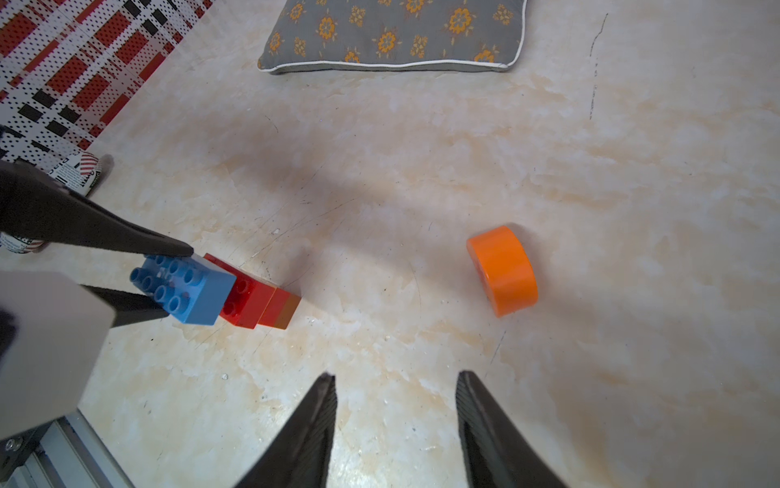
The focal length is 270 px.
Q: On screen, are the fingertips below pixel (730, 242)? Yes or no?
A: Yes.
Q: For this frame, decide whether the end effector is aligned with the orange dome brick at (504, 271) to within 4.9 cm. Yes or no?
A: No.
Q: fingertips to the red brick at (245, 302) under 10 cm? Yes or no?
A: No.
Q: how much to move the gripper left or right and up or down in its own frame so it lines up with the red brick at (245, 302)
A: 10.8 cm left / 3.8 cm down.
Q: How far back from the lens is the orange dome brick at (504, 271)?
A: 20.0 cm.
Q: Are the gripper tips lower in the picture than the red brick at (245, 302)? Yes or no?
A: Yes.
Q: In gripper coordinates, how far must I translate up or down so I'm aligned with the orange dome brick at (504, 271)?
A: 2.0 cm down.
